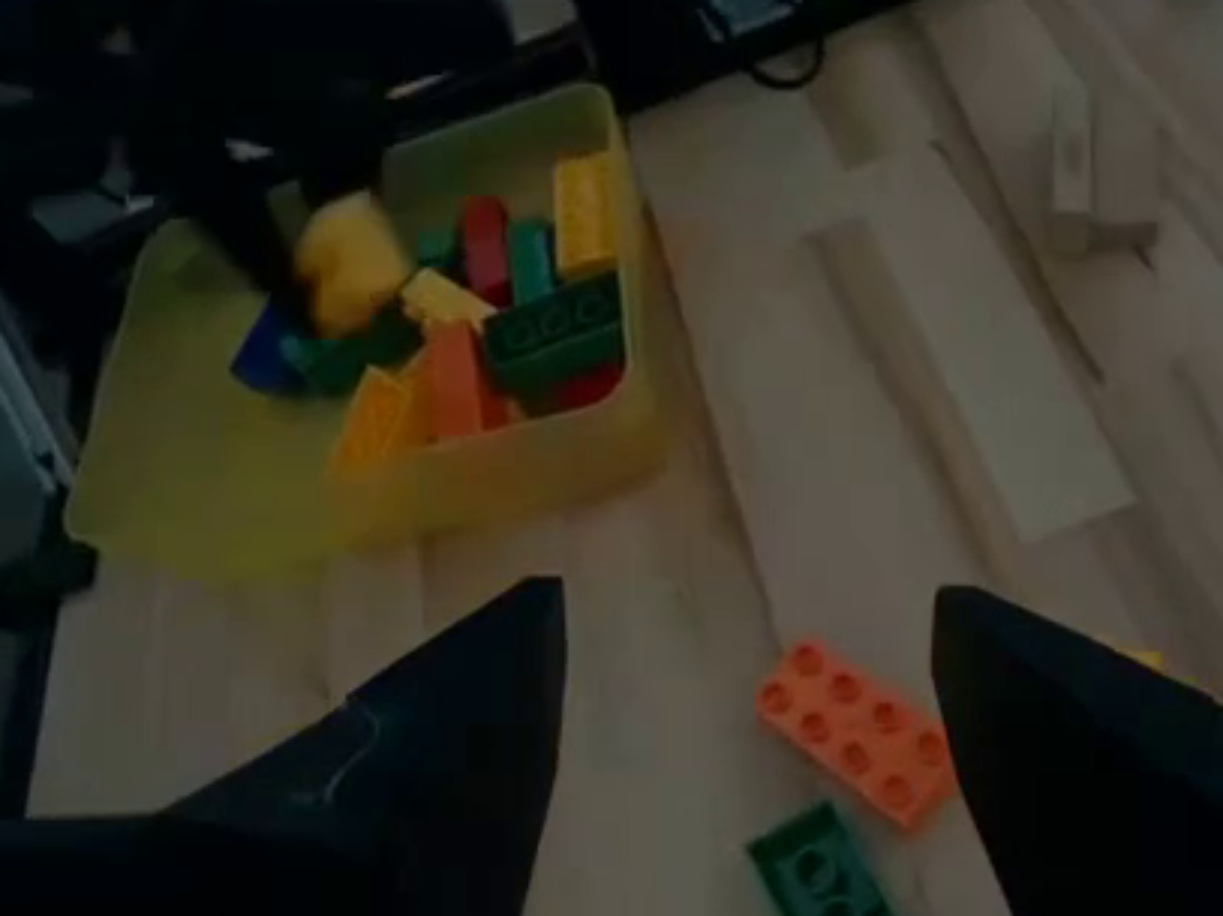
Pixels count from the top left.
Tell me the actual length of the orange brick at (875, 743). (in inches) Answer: Somewhere around 2.5 in.
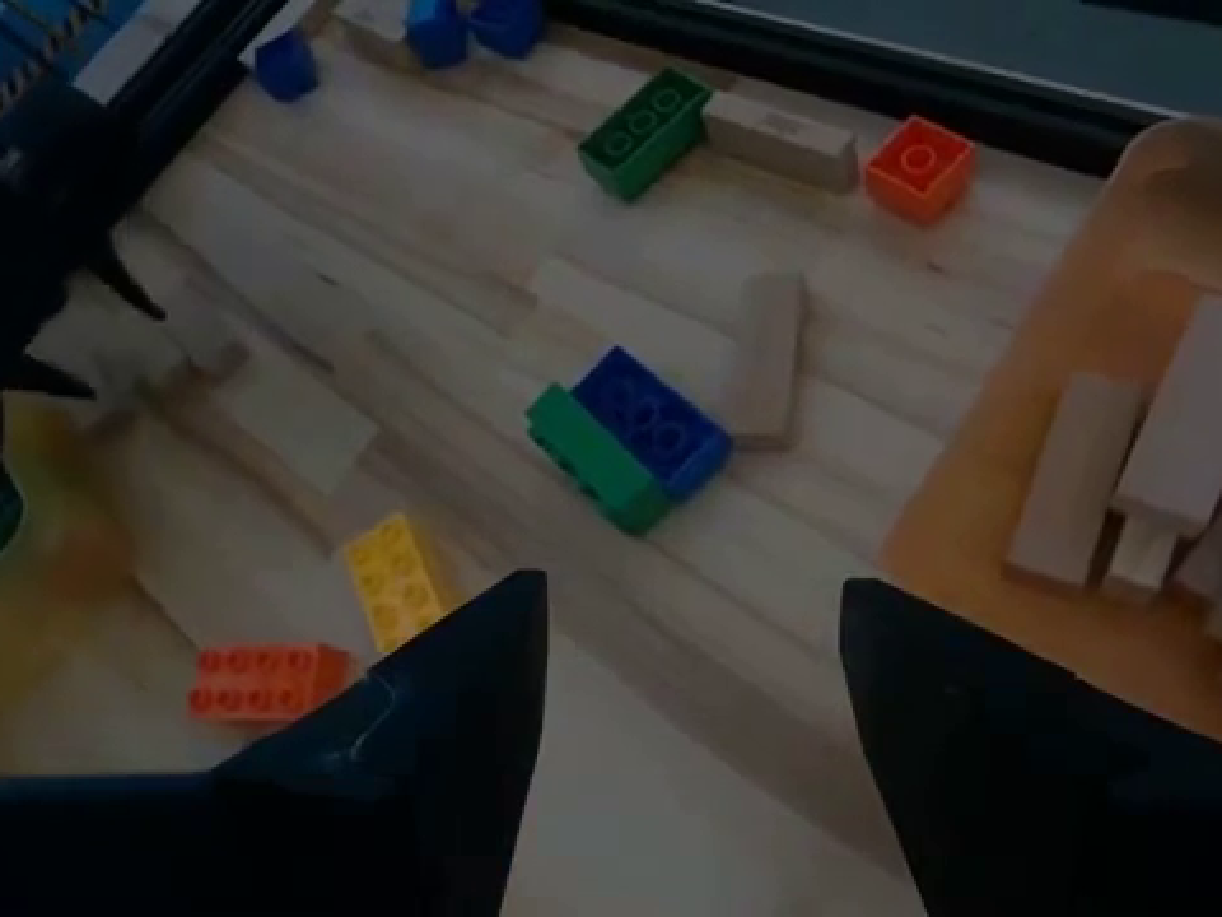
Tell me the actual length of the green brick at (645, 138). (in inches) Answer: Somewhere around 2.7 in.
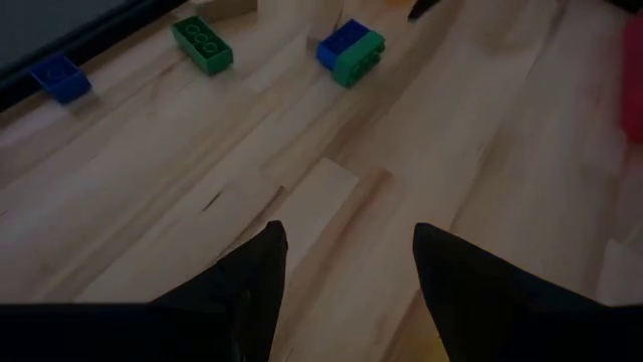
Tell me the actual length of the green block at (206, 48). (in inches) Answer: Somewhere around 2.7 in.
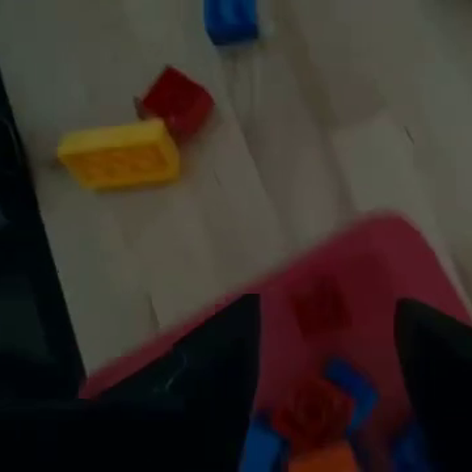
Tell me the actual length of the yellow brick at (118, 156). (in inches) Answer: Somewhere around 2.7 in.
